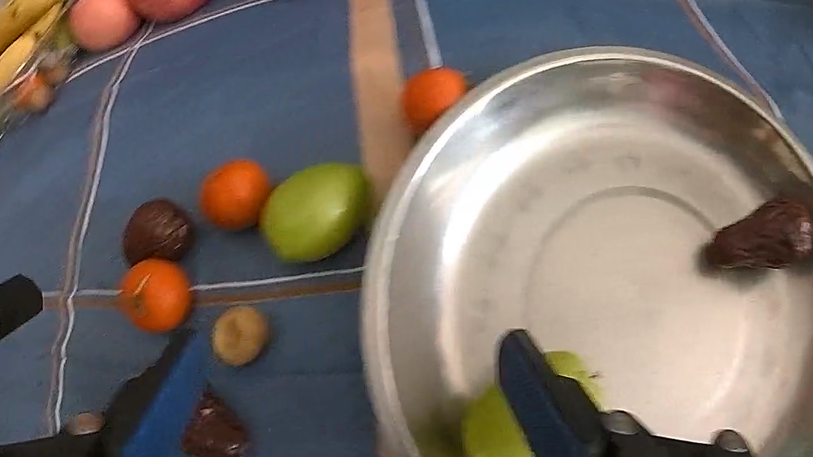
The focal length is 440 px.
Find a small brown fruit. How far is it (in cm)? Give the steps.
Position in the image: (241, 335)
Endpoints: (219, 315), (260, 355)
Span in pixels = √((260 - 219)² + (355 - 315)²) = 57 px
Actual span ≈ 2.4 cm
Distance from the camera = focal length × actual span / span in pixels = 440 × 2.4 / 57 = 18.5 cm
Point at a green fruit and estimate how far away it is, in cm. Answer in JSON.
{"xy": [493, 434], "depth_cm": 12.5}
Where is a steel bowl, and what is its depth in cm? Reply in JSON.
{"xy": [635, 323], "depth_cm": 15.0}
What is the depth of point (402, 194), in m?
0.169
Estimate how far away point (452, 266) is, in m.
0.179
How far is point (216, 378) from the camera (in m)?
0.188
